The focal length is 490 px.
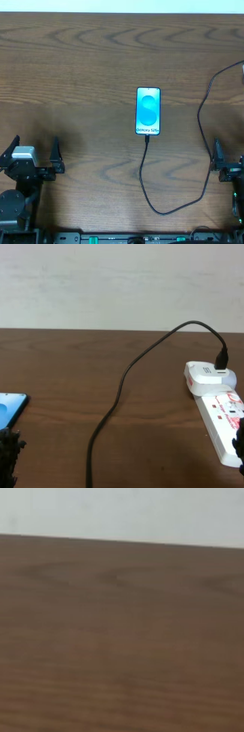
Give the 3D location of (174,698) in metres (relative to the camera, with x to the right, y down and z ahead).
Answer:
(0.039, 0.067, 0.376)

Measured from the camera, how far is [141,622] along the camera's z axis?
46.4 centimetres

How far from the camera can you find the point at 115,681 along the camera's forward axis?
38.3 centimetres

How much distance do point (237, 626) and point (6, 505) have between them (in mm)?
306

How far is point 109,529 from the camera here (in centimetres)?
61.2

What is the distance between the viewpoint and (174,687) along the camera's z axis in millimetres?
387

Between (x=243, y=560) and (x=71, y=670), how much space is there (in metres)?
0.31

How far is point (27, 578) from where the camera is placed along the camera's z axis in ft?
1.67

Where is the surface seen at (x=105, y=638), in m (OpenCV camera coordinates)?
(-0.016, 0.025, 0.433)

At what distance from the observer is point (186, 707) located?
368mm

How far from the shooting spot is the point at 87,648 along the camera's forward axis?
0.42 m

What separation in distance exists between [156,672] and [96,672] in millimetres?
49

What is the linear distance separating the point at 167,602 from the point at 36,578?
0.454 ft

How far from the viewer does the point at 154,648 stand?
428mm

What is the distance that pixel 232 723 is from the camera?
0.36 metres

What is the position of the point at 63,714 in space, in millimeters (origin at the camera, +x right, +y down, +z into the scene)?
(-42, 75, 344)
